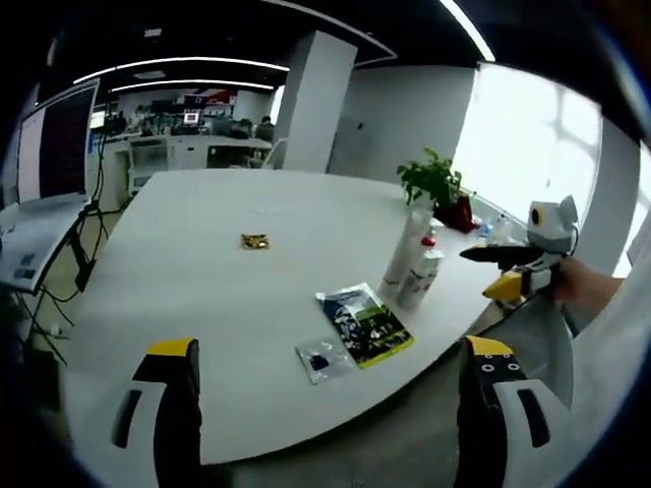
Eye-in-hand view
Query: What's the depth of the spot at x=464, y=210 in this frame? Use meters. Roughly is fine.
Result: 0.99 m.
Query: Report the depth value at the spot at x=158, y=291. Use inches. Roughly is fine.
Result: 11 in.
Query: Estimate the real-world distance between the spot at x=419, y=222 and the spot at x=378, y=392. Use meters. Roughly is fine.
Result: About 0.29 m, straight-line.
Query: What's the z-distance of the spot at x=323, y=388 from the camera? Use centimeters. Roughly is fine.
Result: 23 cm from the camera.
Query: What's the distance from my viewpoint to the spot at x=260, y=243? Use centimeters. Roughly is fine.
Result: I'd say 49 cm.
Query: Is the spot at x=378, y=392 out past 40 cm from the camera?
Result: no
